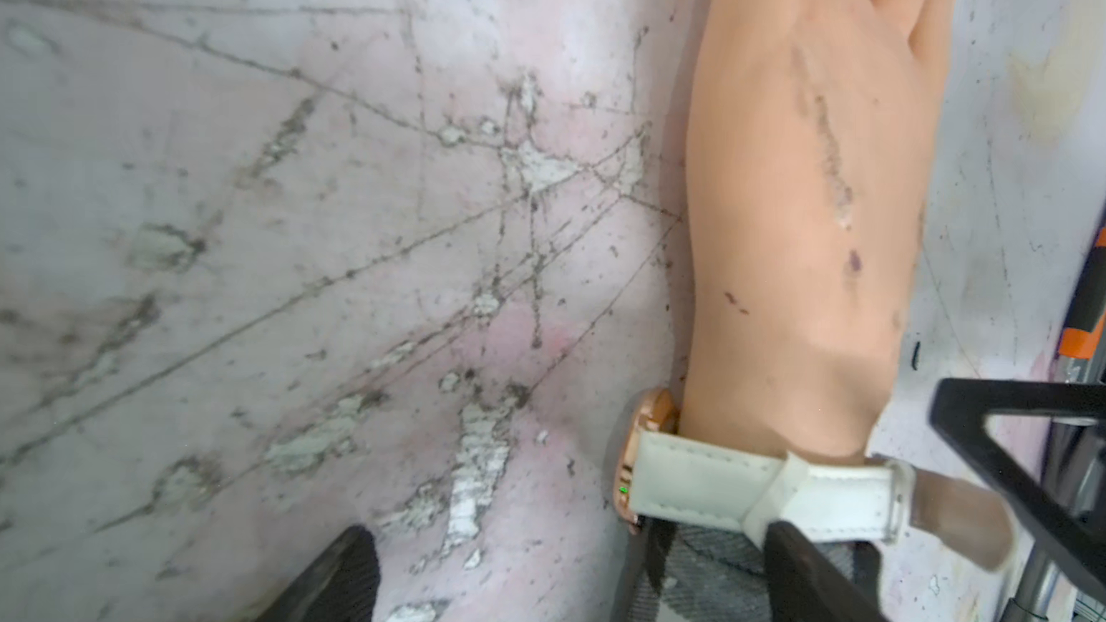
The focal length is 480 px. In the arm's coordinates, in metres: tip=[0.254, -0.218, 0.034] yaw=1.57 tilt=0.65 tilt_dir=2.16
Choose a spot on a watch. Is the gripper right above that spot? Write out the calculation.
Watch: pixel (745, 486)
Where the gripper would land: (518, 499)
Offset right in the image: about 0.040 m
Offset up in the image: about 0.006 m
Image right, in the arm's axes = (cos(yaw), sin(yaw)) = (cos(1.57), sin(1.57)) = (0.001, 1.000)
Image up, in the arm's axes = (-sin(yaw), cos(yaw)) = (-1.000, 0.001)
Move = offset right * image right + offset up * image up = 0.040 * (0.001, 1.000) + 0.006 * (-1.000, 0.001) = (-0.006, 0.040) m
New position = tip + move = (0.254, -0.218) + (-0.006, 0.040) = (0.248, -0.178) m
Distance to move = sqrt((-0.006)^2 + 0.040^2) = 0.040 m
Lined up (within 0.02 m)? 0.040 >= 0.02, so no
